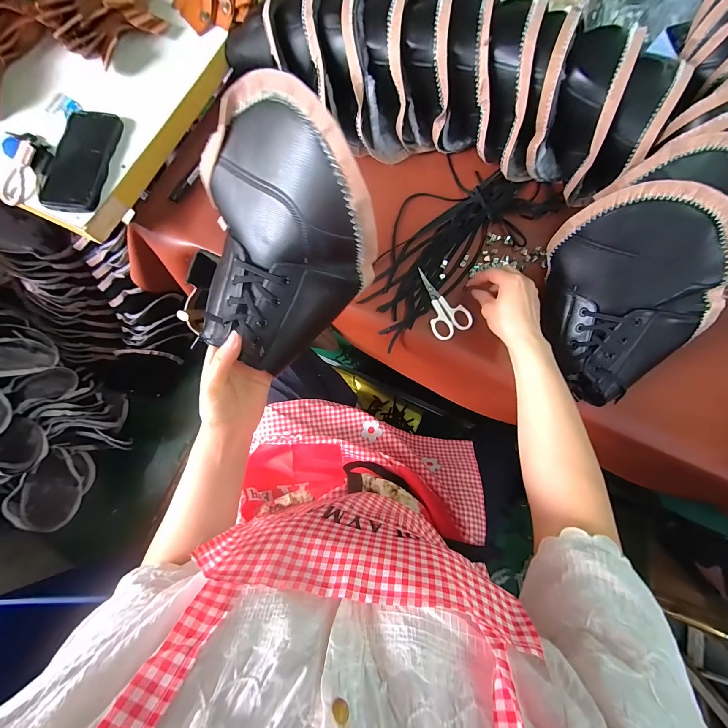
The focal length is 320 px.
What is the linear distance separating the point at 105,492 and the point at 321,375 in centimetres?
100.7

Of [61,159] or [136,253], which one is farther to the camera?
[136,253]

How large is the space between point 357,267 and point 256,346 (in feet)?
0.416

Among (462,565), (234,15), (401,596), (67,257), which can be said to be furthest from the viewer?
(67,257)

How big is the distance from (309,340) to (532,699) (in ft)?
1.042

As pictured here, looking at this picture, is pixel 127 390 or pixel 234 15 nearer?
pixel 234 15

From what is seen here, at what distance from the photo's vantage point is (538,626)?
9.91 inches

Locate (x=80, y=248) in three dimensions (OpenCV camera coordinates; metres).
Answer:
(-0.769, -0.314, 0.872)

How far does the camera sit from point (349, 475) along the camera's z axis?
1.541 ft

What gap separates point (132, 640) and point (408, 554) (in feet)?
0.612

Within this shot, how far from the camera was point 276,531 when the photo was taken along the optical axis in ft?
0.890

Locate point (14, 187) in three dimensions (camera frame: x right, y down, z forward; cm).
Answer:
(-52.5, -26.5, 48.2)

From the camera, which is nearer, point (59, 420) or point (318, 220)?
point (318, 220)

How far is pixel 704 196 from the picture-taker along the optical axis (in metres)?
0.318

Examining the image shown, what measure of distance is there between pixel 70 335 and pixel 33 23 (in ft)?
2.394

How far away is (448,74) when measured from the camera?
45.3cm

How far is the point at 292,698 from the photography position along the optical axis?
17.0cm

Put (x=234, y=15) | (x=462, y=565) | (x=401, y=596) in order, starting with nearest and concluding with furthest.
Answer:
1. (x=401, y=596)
2. (x=462, y=565)
3. (x=234, y=15)

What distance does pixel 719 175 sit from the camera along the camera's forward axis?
0.369 metres

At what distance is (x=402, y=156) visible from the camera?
1.809 feet

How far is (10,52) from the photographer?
21.10 inches

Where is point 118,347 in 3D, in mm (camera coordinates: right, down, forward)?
(-776, -53, 1015)

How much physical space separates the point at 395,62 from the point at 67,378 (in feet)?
3.831
